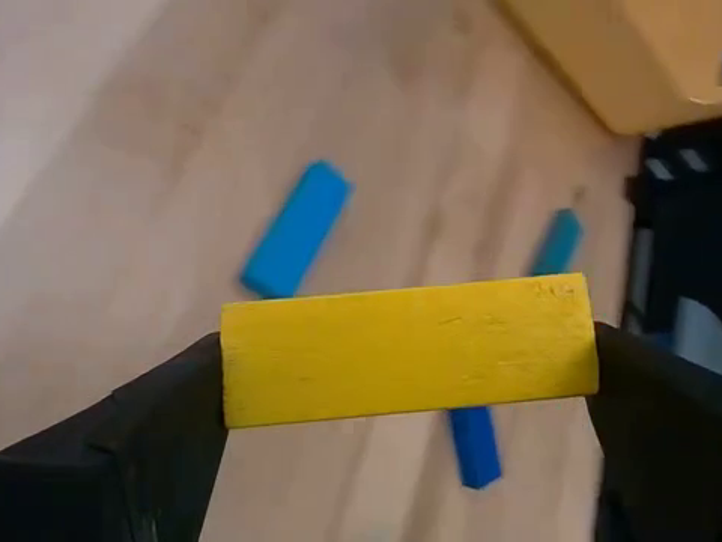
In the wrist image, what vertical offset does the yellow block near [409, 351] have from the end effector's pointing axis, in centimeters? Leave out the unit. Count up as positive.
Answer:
1
